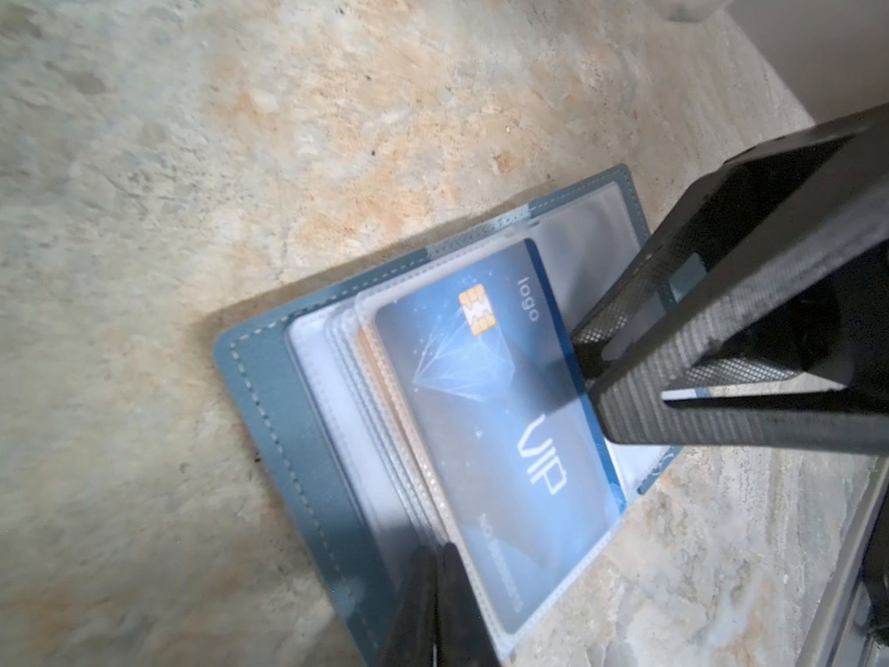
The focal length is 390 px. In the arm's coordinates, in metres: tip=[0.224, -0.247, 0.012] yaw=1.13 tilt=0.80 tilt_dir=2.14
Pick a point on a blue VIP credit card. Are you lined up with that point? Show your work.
Blue VIP credit card: pixel (474, 339)
Spot straight below the gripper: (411, 555)
Offset right in the picture ≈ 0.009 m
Offset up in the picture ≈ 0.052 m
Picture right, in the arm's axes = (cos(yaw), sin(yaw)) = (cos(1.13), sin(1.13)) = (0.427, 0.904)
Picture up, in the arm's axes = (-sin(yaw), cos(yaw)) = (-0.904, 0.427)
Move = offset right × picture right + offset up × picture up = 0.009 × (0.427, 0.904) + 0.052 × (-0.904, 0.427) = (-0.043, 0.030) m
Target = tip + move = (0.224, -0.247) + (-0.043, 0.030) = (0.181, -0.217) m
Length of the move = √((-0.043)² + 0.030²) = 0.052 m
Lined up (within 0.02 m)? 0.052 ≥ 0.02, so no
